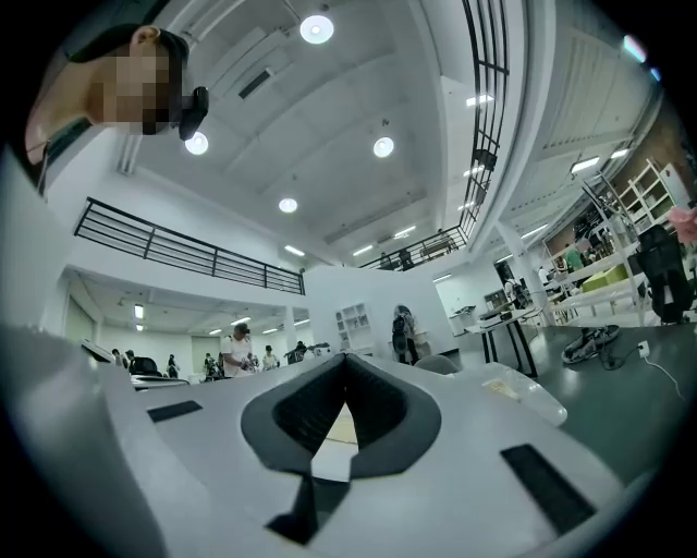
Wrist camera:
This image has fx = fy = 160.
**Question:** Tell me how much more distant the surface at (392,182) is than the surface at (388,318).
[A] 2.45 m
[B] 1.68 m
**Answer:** B

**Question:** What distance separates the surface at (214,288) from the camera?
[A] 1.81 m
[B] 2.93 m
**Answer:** B

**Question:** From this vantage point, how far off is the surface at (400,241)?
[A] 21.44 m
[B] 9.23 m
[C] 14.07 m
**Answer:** B

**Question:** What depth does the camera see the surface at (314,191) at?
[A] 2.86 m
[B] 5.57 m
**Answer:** B

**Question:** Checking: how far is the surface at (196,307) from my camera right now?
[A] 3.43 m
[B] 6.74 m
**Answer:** A

